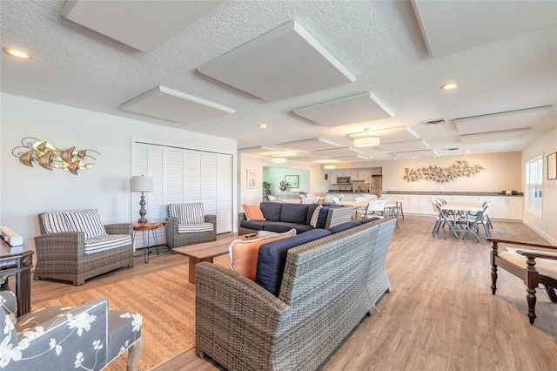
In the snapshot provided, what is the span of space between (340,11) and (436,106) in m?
2.62

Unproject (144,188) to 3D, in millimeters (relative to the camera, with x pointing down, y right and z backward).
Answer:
(51, -2221, -4223)

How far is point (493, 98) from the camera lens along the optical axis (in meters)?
3.25

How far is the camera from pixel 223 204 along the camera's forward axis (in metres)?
6.21

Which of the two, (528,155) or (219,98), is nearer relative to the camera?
(219,98)

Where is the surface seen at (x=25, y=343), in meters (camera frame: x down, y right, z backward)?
(0.59, -0.95, -0.95)

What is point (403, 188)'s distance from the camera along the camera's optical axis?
418 inches

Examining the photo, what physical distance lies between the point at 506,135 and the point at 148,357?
710cm

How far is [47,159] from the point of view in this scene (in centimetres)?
359

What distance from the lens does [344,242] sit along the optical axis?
66.7 inches

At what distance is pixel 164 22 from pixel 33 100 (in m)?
3.16

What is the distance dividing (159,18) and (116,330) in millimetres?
1893

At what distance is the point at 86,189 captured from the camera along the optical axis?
4031 millimetres

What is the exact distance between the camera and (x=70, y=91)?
10.4 ft

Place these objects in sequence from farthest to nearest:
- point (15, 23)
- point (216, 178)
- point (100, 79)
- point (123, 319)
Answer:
point (216, 178) > point (100, 79) > point (15, 23) > point (123, 319)

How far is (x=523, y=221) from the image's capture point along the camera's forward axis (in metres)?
7.93

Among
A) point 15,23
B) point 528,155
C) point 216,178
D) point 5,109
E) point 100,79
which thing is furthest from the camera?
point 528,155

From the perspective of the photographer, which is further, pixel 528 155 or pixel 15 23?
pixel 528 155

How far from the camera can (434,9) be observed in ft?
5.09

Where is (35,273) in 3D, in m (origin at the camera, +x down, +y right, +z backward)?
(1.12, -3.11, -3.25)

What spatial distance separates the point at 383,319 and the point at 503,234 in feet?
19.2

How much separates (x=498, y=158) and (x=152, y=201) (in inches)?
429

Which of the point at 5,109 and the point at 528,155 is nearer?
the point at 5,109
